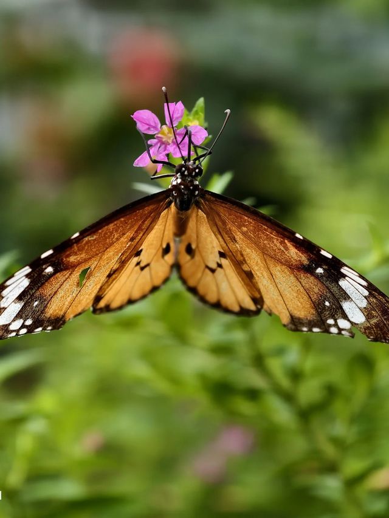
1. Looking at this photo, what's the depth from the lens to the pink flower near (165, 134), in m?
0.166
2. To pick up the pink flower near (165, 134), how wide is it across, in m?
0.013
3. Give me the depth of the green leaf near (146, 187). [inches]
6.8
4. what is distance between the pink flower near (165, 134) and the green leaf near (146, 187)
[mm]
11
